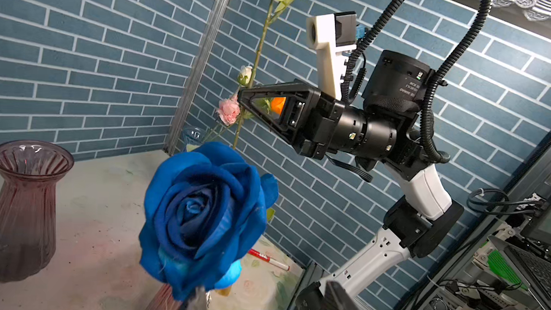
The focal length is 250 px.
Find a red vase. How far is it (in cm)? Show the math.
Pixel: (17, 243)
Edges: (13, 280), (35, 141)
Size in the image = √((35 - 13)² + (280 - 141)²) = 141 px
True size ≈ 22.6 cm
Depth = focal length · true size / size in the image = 250 · 22.6 / 141 = 40.1 cm
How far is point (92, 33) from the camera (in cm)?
63.2
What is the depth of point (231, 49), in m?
0.93
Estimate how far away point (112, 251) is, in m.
0.56
